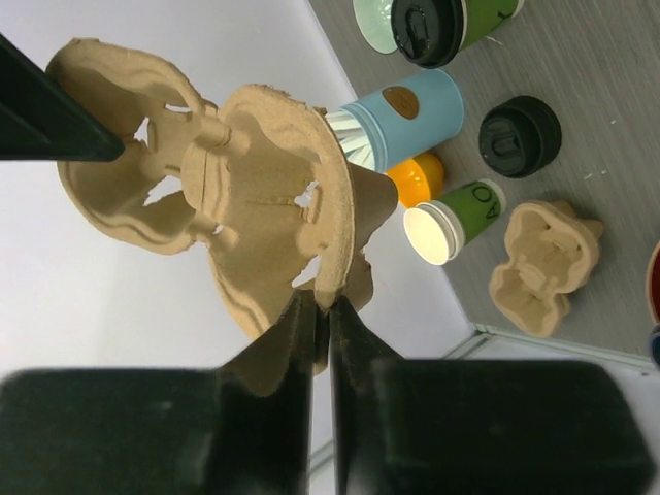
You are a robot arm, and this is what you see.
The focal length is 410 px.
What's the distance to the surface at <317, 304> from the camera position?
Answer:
0.129 metres.
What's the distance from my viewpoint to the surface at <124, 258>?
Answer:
0.661 metres.
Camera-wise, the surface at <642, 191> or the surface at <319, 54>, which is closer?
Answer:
The surface at <642, 191>.
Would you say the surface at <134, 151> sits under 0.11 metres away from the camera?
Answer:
No.
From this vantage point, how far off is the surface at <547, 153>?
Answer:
0.446 metres.
